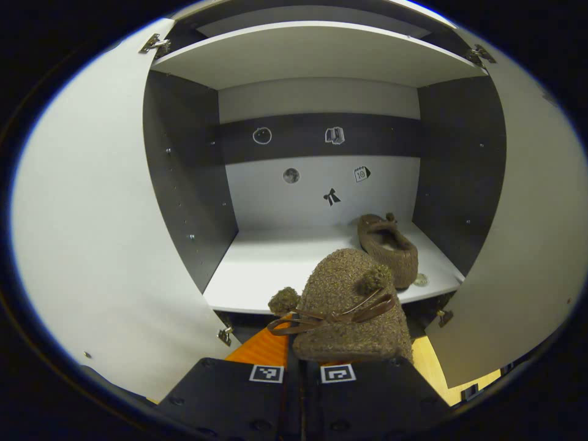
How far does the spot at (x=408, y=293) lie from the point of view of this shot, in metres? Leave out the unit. 0.263
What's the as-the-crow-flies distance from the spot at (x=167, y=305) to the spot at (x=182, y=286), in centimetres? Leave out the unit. 4.5
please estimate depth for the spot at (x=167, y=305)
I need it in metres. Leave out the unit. 0.185
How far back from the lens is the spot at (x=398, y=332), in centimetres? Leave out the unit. 7.9
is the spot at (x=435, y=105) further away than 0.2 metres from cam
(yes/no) yes
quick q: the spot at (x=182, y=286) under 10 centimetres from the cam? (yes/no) no
